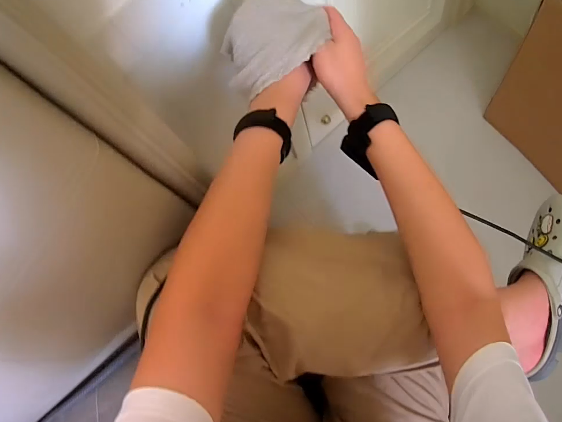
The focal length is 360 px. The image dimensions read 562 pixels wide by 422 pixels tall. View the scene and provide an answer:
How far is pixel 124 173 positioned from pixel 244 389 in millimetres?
301

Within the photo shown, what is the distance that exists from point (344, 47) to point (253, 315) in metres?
0.322

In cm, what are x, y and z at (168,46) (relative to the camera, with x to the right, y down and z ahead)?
(-15.3, -23.7, 45.0)

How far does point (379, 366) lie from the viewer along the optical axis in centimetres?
36.5

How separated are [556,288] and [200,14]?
629 mm

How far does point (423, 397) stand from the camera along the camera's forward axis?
397mm

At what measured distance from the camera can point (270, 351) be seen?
345 mm

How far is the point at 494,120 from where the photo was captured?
0.922 meters

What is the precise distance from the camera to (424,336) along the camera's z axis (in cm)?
36.5

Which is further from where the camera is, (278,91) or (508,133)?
(508,133)

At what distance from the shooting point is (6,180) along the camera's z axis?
0.199m

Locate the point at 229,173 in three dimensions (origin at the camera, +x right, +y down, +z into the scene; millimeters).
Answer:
(-51, -38, 349)

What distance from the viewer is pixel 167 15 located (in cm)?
41.2

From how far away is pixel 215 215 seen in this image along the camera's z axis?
322 mm

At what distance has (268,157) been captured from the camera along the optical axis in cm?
36.9

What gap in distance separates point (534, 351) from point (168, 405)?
1.476ft

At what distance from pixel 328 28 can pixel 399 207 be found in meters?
0.237

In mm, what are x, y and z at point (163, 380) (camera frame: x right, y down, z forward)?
(-86, 127, 235)

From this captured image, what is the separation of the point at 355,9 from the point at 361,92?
456mm
